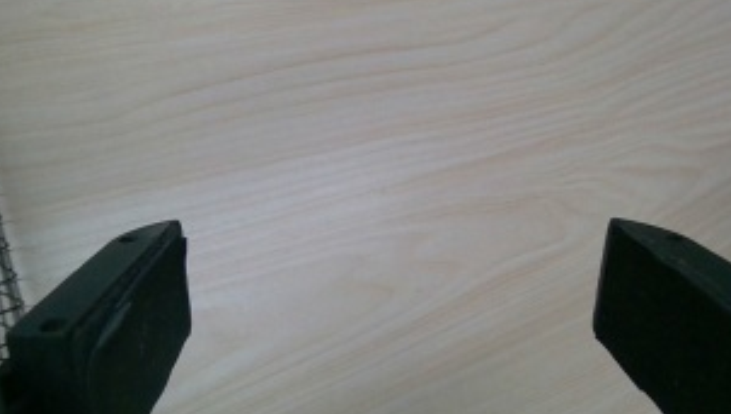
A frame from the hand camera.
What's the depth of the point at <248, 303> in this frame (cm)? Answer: Roughly 24.2 cm.
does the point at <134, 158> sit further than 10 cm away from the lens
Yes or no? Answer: Yes
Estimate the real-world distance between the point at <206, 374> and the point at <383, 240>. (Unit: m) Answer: My estimate is 0.107 m.
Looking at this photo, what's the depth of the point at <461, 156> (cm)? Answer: Roughly 30.3 cm from the viewpoint.
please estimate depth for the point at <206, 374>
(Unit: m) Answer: The camera is 0.227 m from the point at <206, 374>.
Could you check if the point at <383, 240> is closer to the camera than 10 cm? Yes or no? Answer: No
